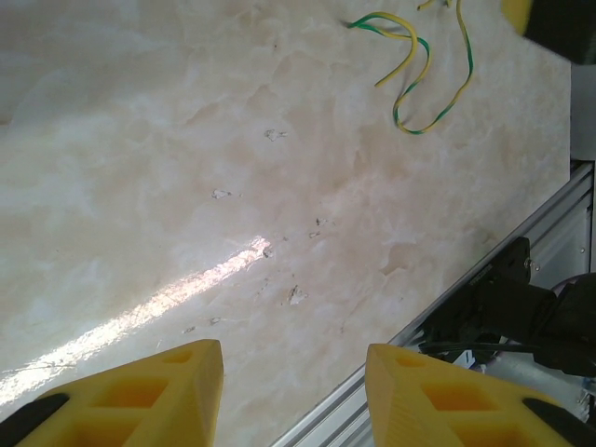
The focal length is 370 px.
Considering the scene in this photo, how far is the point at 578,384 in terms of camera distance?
2.292ft

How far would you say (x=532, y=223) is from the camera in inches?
18.43

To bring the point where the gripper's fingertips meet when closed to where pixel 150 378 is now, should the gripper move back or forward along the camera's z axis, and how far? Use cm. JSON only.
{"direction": "back", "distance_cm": 2.2}

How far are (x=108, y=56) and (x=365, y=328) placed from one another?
0.27 metres

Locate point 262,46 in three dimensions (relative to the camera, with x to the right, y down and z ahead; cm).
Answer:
(-1.8, -10.8, 21.9)

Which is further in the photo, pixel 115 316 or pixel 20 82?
pixel 115 316

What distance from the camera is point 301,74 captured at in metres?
0.24

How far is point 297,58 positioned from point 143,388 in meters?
0.22

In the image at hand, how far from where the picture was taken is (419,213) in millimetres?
332

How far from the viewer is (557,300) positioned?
1.154 ft

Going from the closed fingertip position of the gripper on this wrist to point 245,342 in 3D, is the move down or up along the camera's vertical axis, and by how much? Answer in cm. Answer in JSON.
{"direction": "down", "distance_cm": 4.5}

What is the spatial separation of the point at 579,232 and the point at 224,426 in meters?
0.60

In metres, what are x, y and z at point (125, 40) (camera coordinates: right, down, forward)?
(-0.082, -0.092, 0.178)

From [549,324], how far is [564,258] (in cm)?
28.4

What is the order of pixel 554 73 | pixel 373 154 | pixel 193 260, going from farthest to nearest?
pixel 554 73 > pixel 373 154 > pixel 193 260

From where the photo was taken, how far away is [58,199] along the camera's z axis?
0.17 meters

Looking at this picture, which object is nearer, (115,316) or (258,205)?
(115,316)

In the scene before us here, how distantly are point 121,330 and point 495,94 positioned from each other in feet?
1.29

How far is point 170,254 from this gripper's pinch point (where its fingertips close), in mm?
137

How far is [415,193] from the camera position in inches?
12.77

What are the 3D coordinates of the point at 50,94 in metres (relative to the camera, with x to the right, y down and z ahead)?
(-0.110, -0.060, 0.166)

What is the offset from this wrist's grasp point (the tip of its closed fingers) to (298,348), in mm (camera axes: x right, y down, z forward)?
(4, 59, 185)

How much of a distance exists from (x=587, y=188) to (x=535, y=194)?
0.17 meters

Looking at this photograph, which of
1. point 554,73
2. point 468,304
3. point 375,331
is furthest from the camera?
point 554,73

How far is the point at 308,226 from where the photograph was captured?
0.26m

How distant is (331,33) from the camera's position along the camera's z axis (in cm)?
24.4

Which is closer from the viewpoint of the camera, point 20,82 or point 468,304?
point 20,82
